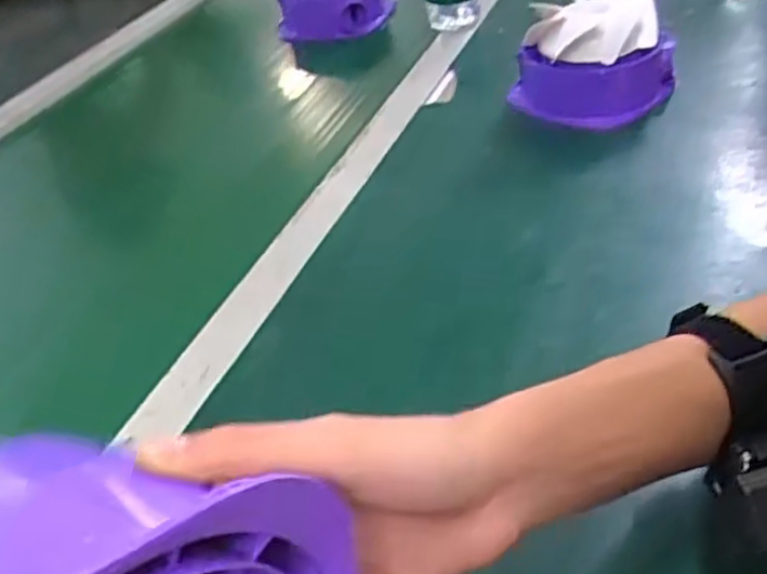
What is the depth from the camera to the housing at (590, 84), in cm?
72.4
